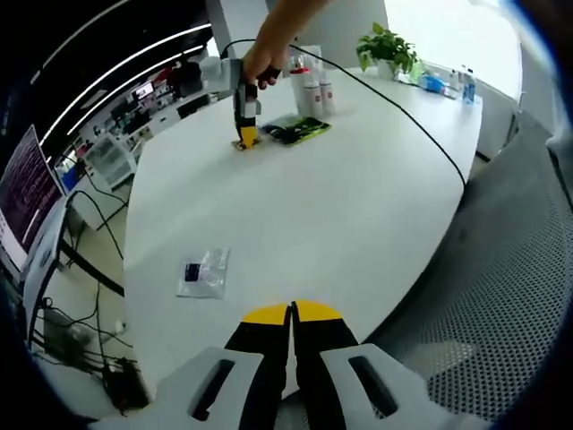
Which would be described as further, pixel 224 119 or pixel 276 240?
pixel 224 119

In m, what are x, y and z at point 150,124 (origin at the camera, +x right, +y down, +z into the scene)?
(-1.634, -1.068, 1.596)

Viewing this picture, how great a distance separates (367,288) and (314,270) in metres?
0.054

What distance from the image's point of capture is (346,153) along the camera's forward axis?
295mm

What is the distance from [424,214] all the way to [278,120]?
0.390 m

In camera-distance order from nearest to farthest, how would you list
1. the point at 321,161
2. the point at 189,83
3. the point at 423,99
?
the point at 321,161, the point at 423,99, the point at 189,83

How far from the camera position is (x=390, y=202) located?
0.692 ft

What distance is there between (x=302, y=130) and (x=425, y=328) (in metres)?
0.389

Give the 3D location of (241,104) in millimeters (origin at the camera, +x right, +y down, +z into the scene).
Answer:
(-92, -210, 310)

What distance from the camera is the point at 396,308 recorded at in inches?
5.23

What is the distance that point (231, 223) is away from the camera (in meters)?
0.236

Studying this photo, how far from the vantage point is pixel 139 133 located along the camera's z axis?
161.0 cm

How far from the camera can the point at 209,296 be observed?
17.3 cm

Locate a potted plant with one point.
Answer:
(387, 49)

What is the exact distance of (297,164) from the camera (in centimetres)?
29.4

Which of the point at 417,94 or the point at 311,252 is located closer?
the point at 311,252

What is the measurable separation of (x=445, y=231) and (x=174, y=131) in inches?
38.38

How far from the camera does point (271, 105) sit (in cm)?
56.8

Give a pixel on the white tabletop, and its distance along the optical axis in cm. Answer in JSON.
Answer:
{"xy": [295, 233], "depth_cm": 20.8}

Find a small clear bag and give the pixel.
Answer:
(203,273)
